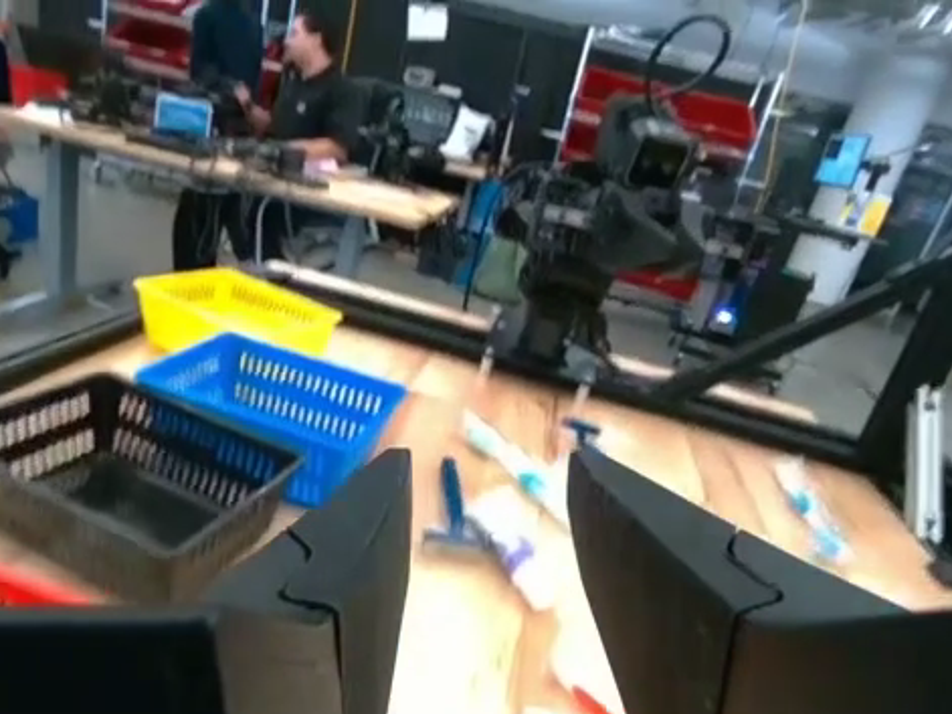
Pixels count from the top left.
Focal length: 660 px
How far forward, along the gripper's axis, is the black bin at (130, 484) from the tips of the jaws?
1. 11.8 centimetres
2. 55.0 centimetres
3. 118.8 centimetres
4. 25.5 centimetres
4.
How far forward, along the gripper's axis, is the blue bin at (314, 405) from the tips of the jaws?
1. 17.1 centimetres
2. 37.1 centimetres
2.
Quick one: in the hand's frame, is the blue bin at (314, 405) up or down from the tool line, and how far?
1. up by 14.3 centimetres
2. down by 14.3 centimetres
2.
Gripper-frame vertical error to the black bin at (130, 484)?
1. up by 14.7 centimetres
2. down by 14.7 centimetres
2.
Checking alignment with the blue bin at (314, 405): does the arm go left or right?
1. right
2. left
2.
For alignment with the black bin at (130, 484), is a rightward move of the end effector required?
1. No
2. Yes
1.
